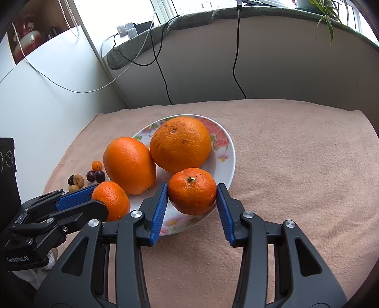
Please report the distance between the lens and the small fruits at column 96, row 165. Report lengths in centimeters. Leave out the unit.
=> 24.9
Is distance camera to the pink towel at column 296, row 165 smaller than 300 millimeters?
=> yes
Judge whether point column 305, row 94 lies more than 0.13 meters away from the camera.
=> yes
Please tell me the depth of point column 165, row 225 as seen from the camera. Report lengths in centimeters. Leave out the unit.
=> 13.0
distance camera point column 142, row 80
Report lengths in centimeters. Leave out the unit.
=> 45.6
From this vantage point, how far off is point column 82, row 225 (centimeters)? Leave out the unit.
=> 7.3
